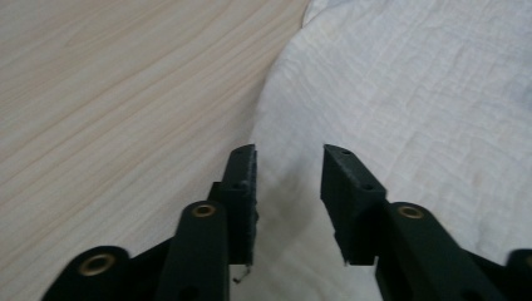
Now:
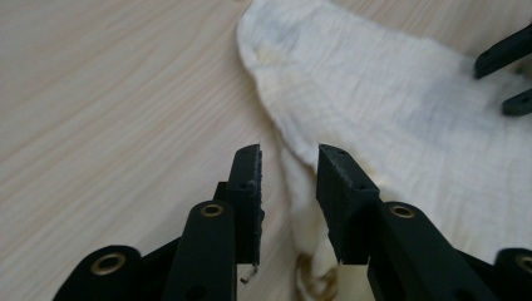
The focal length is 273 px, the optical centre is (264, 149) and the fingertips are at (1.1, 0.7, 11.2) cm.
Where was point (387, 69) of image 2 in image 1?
[496, 34]
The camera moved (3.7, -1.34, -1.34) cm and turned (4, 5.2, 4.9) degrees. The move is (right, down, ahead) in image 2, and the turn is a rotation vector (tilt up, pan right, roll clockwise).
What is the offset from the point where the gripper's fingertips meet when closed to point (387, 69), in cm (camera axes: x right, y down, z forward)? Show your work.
Same point in image 1: (496, 34)
Lens distortion: small
With the camera's turn undone = (496, 34) rotated by (-4, -5.2, -4.9) degrees = (442, 46)
Parallax in x = 442 - 387 = 55 px
Pixels from centre = 442 - 264 = 178 px
Depth = (focal length × move right - pixels from centre × move ahead) / parallax = (273 × 3.7 - 178 × (-1.34)) / 55 = (1010.1 - (-238.52)) / 55 = 1248.62 / 55 = 22.7 cm
Right of the camera = (x - centre x) × depth / focal length = (387 - 264) × 22.7 / 273 = 10.2 cm
Down from the camera = (y - centre y) × depth / focal length = (69 - 149) × 22.7 / 273 = -6.7 cm
From the fingertips = (right, down, depth) - fingertips = (10.2, -6.7, 22.7) - (1.1, 0.7, 11.2) = (9.1, -7.4, 11.5) cm
Is that point where the fingertips would close? no
